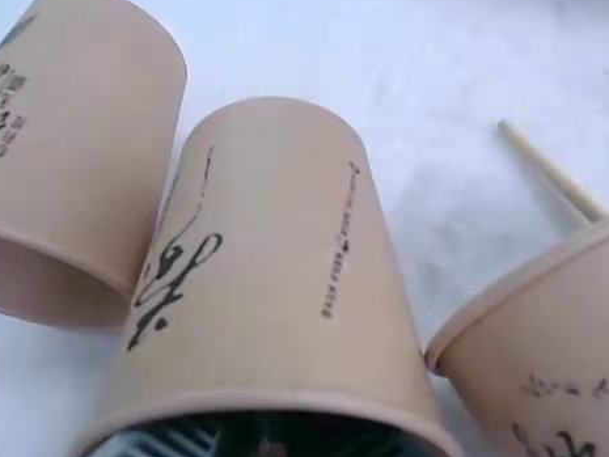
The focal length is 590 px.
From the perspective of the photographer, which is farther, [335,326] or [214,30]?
[214,30]

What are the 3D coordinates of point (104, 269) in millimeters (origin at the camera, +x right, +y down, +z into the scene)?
(-46, 9, 136)

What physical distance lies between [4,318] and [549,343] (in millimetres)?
153

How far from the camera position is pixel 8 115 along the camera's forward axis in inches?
5.60

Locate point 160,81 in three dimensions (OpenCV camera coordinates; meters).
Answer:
(-0.042, -0.043, 0.174)

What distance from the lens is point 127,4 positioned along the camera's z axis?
0.172m

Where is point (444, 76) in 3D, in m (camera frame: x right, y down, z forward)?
(0.041, -0.044, 0.177)

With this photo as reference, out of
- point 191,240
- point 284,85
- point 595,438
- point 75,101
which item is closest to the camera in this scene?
point 595,438

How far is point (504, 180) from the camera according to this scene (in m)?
0.164

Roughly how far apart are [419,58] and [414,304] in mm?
75

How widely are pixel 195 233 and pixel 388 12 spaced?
0.361 ft

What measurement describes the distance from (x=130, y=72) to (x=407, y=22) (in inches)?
3.34

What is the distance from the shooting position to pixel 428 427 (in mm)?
94

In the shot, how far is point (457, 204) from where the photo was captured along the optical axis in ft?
0.538

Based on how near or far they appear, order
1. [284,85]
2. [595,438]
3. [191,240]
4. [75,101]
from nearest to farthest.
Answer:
[595,438] < [191,240] < [75,101] < [284,85]

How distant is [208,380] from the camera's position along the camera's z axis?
0.287ft

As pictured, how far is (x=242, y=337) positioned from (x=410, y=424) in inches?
1.15

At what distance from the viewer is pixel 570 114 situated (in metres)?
0.167

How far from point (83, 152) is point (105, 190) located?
0.42 inches

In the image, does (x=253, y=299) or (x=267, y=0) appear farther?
(x=267, y=0)

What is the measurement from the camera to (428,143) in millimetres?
171

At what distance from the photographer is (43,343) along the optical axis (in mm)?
172

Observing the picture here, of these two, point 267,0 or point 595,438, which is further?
point 267,0
